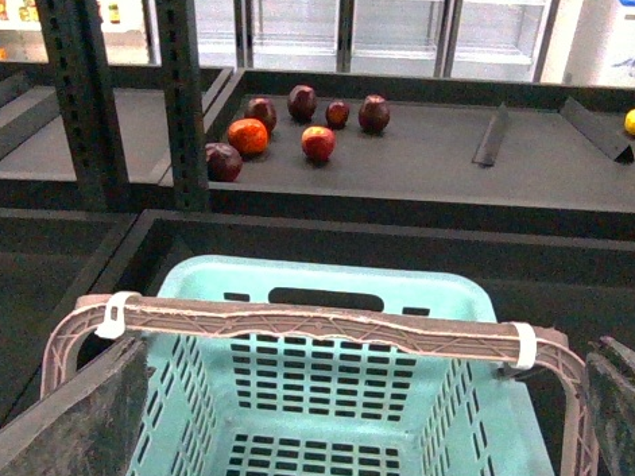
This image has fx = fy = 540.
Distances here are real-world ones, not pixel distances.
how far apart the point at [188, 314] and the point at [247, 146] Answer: approx 91.9 cm
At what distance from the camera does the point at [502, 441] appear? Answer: Maybe 36.0 cm.
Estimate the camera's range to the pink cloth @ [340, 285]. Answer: I can't spot any pink cloth.
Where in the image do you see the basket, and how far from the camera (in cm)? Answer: [329, 448], 55.3 cm
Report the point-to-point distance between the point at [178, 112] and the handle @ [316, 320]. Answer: I'd say 56.0 cm.
